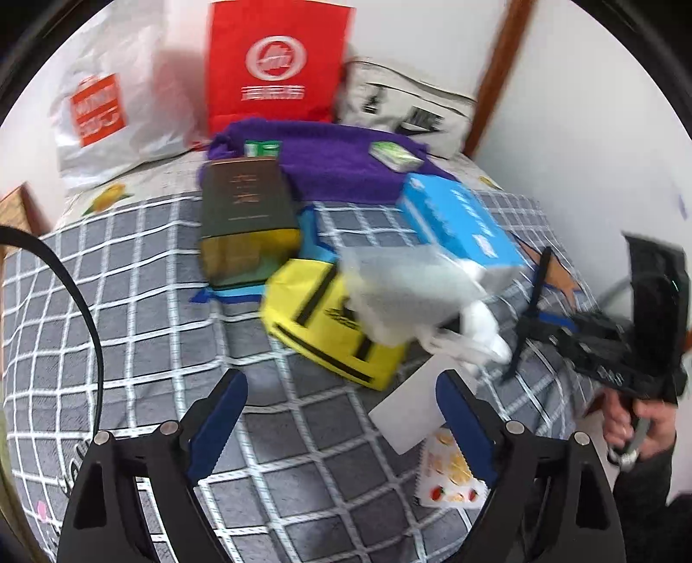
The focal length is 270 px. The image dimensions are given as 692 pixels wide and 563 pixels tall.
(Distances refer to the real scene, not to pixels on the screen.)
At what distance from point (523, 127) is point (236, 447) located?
90.6 centimetres

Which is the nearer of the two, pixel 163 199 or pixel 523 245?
pixel 163 199

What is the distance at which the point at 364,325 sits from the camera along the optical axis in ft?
0.569

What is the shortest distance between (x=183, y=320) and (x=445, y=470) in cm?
23.4

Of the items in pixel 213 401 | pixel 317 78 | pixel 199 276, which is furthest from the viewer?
pixel 317 78

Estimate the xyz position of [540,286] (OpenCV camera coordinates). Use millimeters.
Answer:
(175, -13, 185)

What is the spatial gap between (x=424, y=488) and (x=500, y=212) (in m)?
0.457

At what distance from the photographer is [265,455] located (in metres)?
0.141

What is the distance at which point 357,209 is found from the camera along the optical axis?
312mm

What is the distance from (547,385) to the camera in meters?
0.210

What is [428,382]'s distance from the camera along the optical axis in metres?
0.130

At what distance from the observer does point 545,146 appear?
468mm

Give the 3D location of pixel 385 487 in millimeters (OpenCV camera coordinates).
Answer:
(30, 126, 146)

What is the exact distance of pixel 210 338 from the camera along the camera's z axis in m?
0.182

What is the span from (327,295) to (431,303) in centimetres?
7.8

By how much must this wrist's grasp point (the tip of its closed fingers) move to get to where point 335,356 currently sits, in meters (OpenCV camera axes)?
(-0.004, 0.003, 0.050)

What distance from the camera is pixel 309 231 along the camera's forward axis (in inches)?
10.71

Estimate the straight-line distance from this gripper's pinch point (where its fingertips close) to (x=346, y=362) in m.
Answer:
0.050

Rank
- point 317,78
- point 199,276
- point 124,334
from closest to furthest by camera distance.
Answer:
point 124,334
point 199,276
point 317,78

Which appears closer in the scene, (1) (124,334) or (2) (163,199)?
(1) (124,334)

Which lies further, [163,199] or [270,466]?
[163,199]

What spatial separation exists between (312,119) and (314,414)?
1.528 ft

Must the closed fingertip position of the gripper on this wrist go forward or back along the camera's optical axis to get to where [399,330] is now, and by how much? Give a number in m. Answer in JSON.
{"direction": "forward", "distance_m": 0.035}

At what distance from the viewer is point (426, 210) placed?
0.280 metres

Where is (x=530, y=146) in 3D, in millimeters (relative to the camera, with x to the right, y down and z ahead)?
(533, -435, 510)

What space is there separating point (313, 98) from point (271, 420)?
0.476 m

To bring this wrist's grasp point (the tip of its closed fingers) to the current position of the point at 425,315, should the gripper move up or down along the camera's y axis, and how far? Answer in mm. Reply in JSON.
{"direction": "up", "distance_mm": 25}
